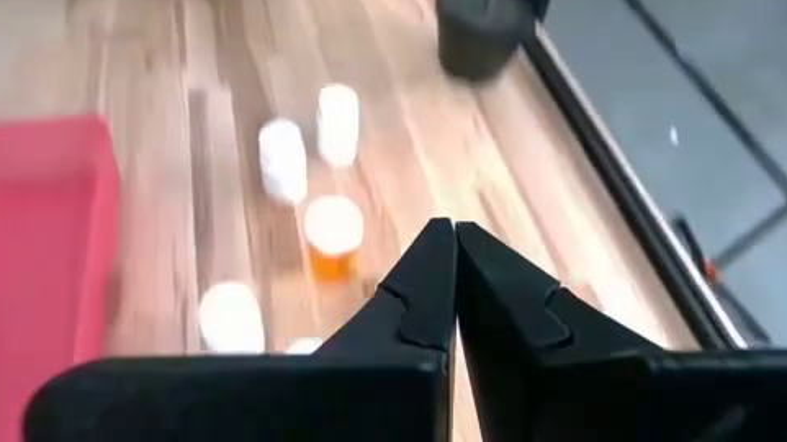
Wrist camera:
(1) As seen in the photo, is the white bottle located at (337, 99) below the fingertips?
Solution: no
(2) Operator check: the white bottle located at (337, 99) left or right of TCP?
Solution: left
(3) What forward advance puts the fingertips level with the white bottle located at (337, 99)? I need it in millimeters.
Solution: about 380 millimetres
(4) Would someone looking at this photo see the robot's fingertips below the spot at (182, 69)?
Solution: yes
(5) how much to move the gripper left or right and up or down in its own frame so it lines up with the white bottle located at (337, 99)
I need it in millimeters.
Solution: 79 millimetres left, 75 millimetres down
